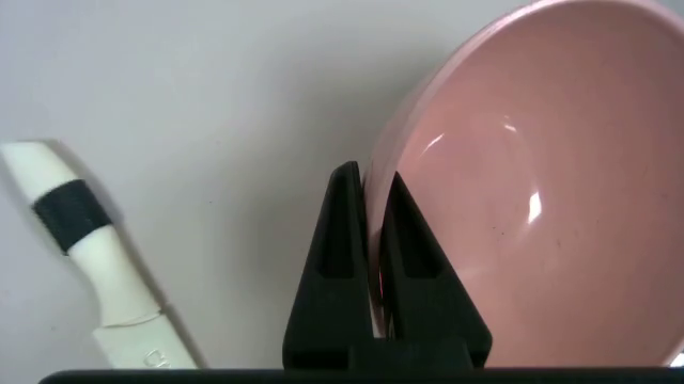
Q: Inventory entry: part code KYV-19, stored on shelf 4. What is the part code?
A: KYV-19
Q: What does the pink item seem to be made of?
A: It seems to be made of glossy ceramic or hard plastic.
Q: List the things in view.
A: Pink bowl, white handled item with a black band, black gripper, pale surface
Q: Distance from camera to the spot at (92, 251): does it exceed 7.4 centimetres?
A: Yep.
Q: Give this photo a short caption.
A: Gripper grasping the rim of a pink bowl
